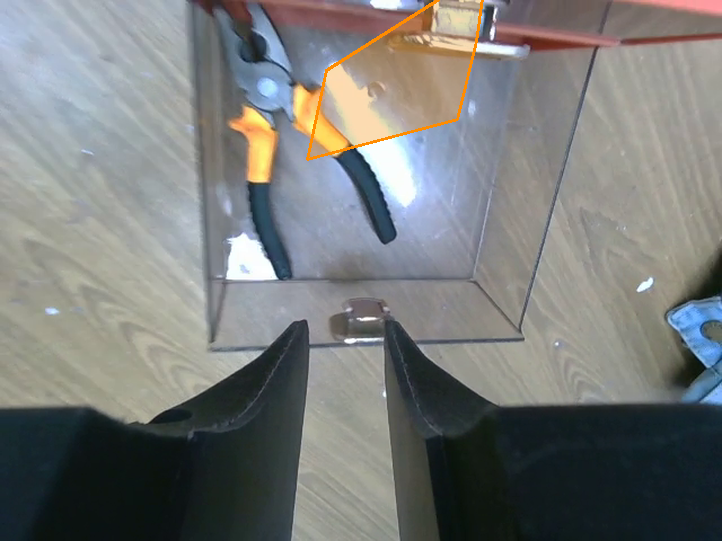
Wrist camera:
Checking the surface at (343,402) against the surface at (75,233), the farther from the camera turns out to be the surface at (343,402).
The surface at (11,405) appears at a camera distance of 0.27 m.
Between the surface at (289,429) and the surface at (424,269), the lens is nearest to the surface at (289,429).
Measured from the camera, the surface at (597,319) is 0.33 m away.
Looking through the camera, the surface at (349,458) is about 0.34 m away.
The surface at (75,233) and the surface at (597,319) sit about 0.34 m from each other.
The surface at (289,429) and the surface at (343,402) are 0.22 m apart.
